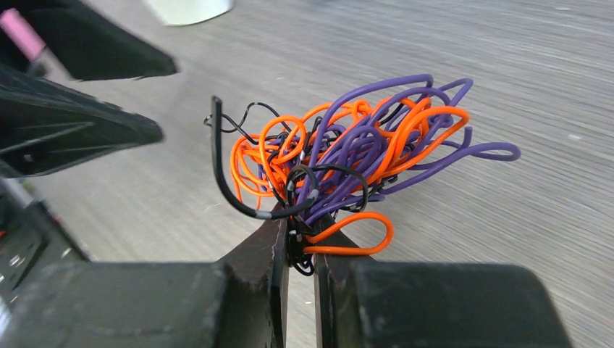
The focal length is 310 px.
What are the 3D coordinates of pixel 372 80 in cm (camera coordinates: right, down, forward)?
(5.1, -7.5, 24.9)

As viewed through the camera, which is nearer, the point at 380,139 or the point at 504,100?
the point at 380,139

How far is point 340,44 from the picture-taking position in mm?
268

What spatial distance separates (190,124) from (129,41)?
111 mm

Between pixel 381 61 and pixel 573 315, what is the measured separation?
0.676ft

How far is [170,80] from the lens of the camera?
338 millimetres

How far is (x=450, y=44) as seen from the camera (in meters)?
0.232

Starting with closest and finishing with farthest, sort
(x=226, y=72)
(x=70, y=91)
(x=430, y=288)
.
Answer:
(x=430, y=288)
(x=70, y=91)
(x=226, y=72)

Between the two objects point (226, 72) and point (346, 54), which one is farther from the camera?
point (226, 72)

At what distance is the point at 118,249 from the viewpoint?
0.311 metres

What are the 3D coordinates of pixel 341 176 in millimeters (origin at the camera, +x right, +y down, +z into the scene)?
(12, 0, 114)

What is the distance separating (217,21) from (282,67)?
0.107 metres

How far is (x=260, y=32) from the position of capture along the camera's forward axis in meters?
0.305

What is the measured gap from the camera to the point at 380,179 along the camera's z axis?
115mm

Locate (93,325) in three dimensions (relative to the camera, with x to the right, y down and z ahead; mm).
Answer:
(-21, 15, 30)

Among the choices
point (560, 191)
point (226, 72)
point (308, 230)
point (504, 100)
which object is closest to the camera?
point (308, 230)

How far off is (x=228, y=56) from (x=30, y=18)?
155mm

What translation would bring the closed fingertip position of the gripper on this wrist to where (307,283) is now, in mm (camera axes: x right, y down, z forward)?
(2, 63, 83)

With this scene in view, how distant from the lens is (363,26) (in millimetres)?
263

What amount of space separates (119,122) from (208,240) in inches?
5.26

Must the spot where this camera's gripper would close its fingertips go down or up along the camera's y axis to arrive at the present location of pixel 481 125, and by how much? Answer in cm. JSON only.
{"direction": "up", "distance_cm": 5.0}

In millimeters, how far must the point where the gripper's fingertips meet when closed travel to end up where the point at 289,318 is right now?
122

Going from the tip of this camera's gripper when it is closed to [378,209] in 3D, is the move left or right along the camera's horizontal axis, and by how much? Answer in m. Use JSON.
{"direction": "right", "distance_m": 0.053}

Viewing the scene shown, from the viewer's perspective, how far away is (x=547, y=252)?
18.3cm

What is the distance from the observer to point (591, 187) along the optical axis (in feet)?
0.597

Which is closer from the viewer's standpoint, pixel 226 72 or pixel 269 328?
pixel 269 328
